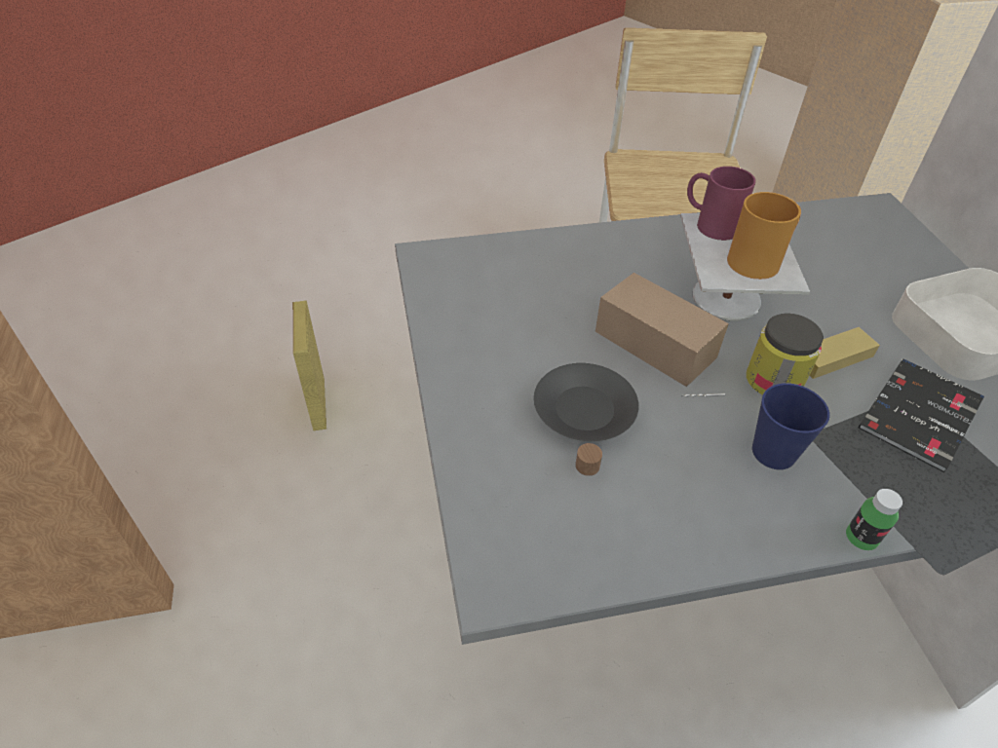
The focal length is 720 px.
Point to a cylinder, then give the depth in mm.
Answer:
[589,459], 1007 mm

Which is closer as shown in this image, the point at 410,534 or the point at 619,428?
the point at 619,428

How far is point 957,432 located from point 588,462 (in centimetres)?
56.6

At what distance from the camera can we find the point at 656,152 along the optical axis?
7.906 feet

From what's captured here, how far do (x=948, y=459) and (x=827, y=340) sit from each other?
254mm

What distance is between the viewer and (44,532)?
4.760 ft

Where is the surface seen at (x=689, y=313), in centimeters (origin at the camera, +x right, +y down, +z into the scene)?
(30.3, -9.7, 115.2)

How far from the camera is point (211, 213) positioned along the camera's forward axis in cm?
291.4

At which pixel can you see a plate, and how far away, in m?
[586,401], 1.115 m

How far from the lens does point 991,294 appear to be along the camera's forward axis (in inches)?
50.80

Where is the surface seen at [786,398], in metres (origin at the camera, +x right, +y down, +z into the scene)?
(0.410, 0.035, 1.031)

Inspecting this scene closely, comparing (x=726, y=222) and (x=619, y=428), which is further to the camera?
(x=726, y=222)

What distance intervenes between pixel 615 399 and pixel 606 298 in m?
0.17

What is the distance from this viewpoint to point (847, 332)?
1.20 metres

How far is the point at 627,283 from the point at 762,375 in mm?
261

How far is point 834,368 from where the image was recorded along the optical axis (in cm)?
117.1

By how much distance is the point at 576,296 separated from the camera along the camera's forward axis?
4.249ft

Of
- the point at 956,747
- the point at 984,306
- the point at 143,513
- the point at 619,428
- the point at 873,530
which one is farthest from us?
the point at 143,513

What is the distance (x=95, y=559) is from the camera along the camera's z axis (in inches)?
60.96
